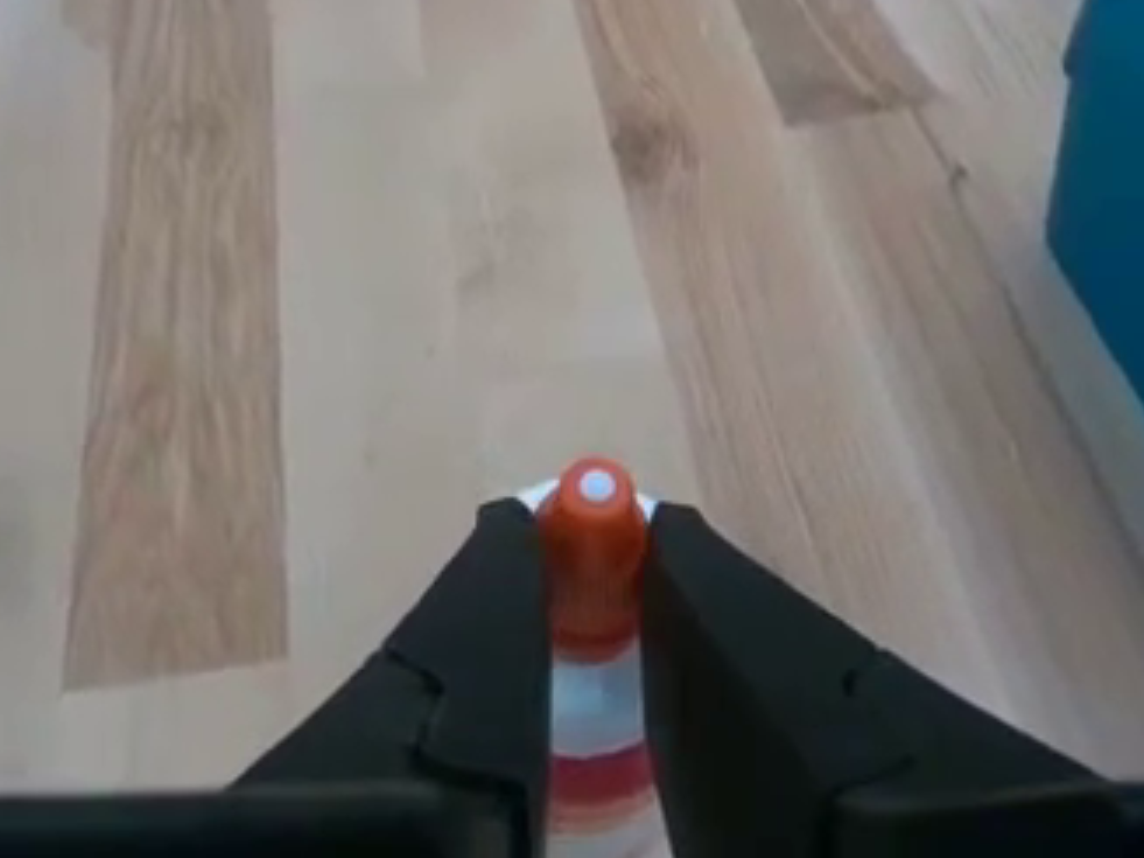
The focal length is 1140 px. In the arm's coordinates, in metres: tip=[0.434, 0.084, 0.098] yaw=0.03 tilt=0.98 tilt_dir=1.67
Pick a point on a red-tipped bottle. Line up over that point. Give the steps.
Red-tipped bottle: pixel (596, 709)
Spot straight below the gripper: (609, 826)
Offset right in the picture ~ 0.000 m
Offset up in the picture ~ -0.010 m, ignoring height (the point only appears above the landing spot because of the viewpoint)
Picture right, in the arm's axes = (cos(yaw), sin(yaw)) = (cos(0.03), sin(0.03)) = (1.000, 0.030)
Picture up, in the arm's axes = (-sin(yaw), cos(yaw)) = (-0.030, 1.000)
Move = offset right * picture right + offset up * picture up = 0.000 * (1.000, 0.030) + (-0.010) * (-0.030, 1.000) = (0.000, -0.010) m
Goal = tip + move = (0.434, 0.084) + (0.000, -0.010) = (0.434, 0.074) m
Length of the move = sqrt(0.000**2 + (-0.010)**2) = 0.010 m
Lined up to begin with (within 0.02 m)? 0.010 < 0.02, so yes
